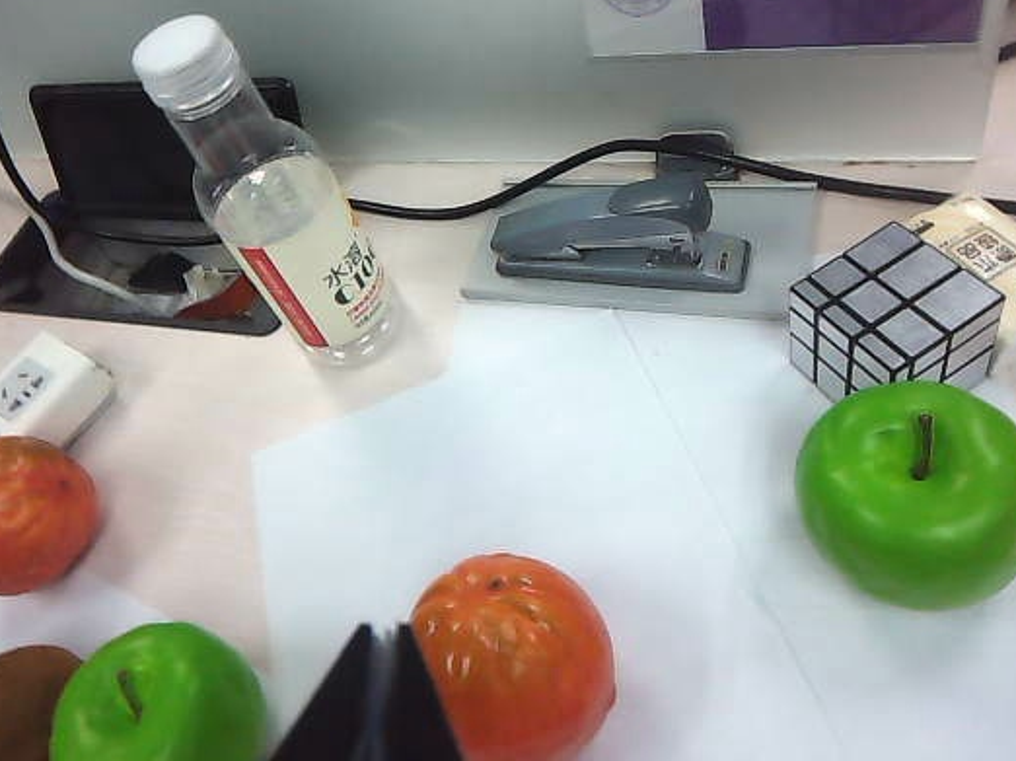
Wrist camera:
Measured along its longest side, the grey stapler at 641,234 is about 11.8 centimeters.
The small packet at 966,226 lies at a distance from the white power strip at 49,392 of about 47.9 centimeters.
Relative to the camera, the grey stapler at 641,234 sits at a depth of 44.3 centimeters.
